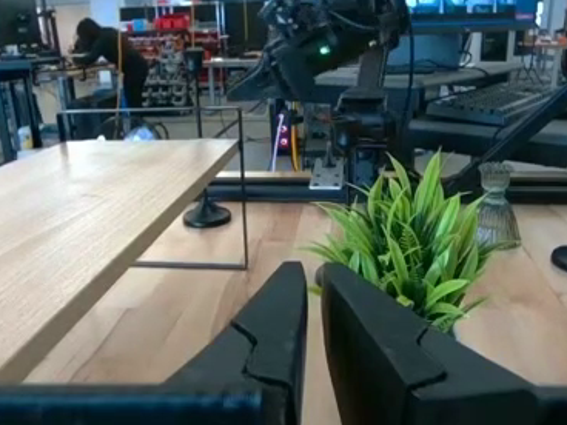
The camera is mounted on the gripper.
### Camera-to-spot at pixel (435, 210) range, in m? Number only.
0.298

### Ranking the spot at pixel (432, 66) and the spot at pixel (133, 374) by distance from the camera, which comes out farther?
spot at pixel (432, 66)

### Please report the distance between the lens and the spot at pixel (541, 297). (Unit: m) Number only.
0.488

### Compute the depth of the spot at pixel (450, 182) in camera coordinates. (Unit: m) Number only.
0.646

